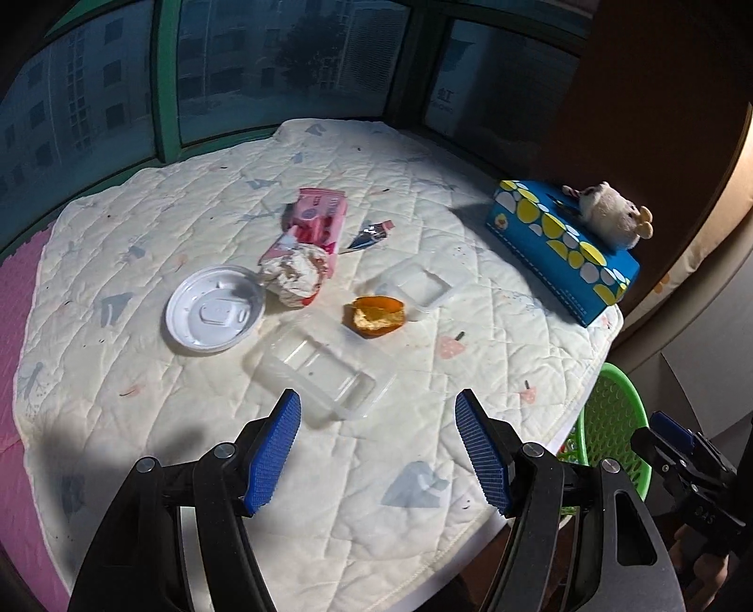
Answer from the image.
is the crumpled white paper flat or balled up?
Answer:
It's loosely balled up.
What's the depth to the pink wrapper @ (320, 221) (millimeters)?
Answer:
308
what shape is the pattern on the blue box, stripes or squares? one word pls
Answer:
Circles
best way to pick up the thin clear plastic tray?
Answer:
Grip a rim lightly, don't crush it.
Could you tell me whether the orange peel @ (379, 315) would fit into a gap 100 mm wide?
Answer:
yes
